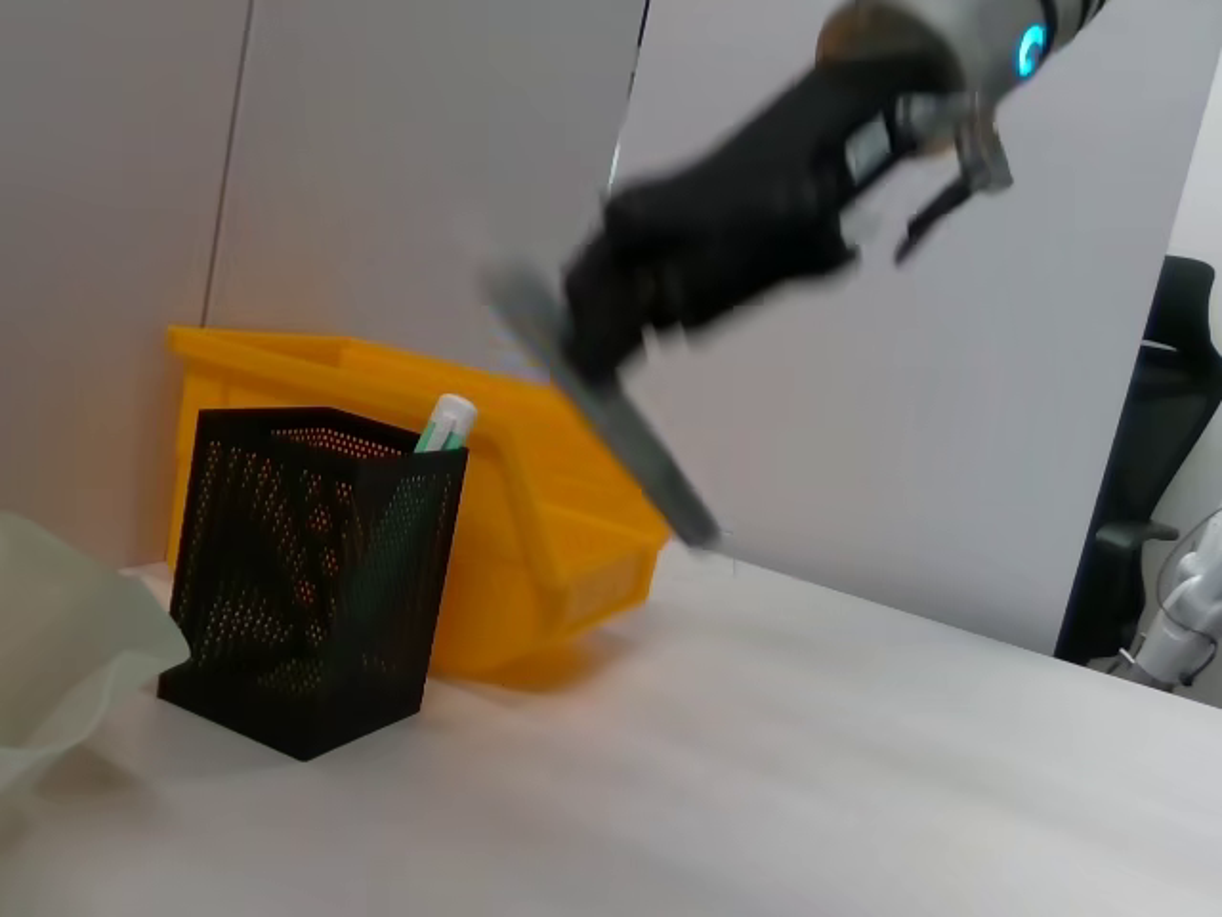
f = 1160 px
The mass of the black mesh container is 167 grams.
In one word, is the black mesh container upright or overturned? Upright
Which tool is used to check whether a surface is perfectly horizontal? A spirit level
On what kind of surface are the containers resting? The containers are resting on a smooth white tabletop.
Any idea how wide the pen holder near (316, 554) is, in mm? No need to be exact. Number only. 98
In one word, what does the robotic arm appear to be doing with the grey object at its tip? Moving
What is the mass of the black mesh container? The mass of the black mesh container is 167 grams.
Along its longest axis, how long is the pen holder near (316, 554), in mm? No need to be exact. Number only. 138
